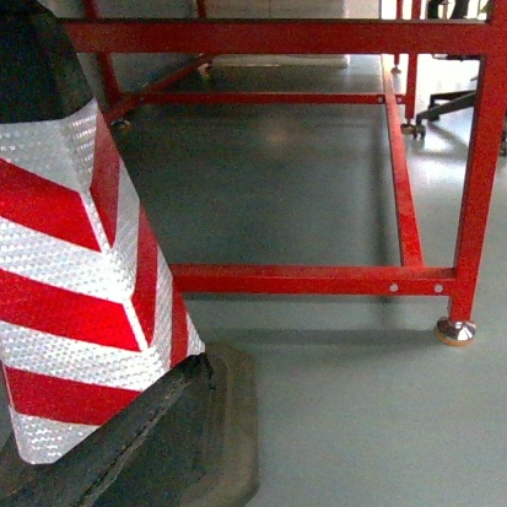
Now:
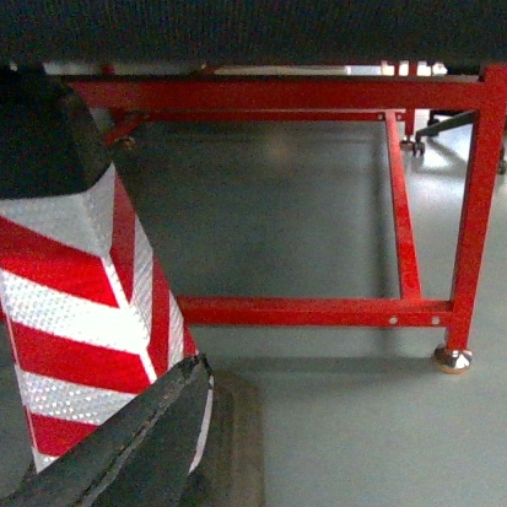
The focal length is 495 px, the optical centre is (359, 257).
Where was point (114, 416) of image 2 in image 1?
on the gripper
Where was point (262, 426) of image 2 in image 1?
[255, 395]
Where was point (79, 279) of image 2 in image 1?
[56, 217]
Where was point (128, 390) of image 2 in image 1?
[111, 344]
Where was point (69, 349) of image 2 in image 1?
[46, 295]
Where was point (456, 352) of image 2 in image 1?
[459, 324]
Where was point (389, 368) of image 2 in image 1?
[388, 340]
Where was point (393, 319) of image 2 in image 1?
[394, 287]
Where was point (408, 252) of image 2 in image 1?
[409, 223]
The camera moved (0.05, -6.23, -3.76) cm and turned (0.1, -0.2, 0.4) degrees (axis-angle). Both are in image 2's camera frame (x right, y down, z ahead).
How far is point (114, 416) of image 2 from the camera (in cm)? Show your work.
Same point in image 1: it moves with the camera, so can't triangulate
Estimated depth ≈ 8.0 cm
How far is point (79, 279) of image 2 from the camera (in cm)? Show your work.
Same point in image 1: (56, 217)
Lens distortion: small
Without the rotation = (56, 217) rotated by (-0.1, 0.2, -0.4) degrees = (58, 220)
Parallax in y = 220 - 279 = -59 px
Pixels from centre = 220 - 257 = -37 px
Depth = (focal length * move down - pixels from centre * move ahead) / parallax = (495 * (-6.23) - (-37) * (-3.76)) / (-59) = (-3083.85 - 139.12) / (-59) = -3222.97 / (-59) = 54.6 cm
